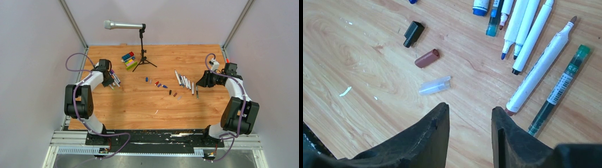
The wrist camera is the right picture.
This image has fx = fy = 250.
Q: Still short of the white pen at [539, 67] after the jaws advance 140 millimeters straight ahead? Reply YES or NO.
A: NO
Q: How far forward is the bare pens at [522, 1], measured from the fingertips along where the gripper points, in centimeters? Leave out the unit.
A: 12.7
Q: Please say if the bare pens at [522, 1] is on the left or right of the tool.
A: right
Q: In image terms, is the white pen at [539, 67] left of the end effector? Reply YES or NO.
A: NO
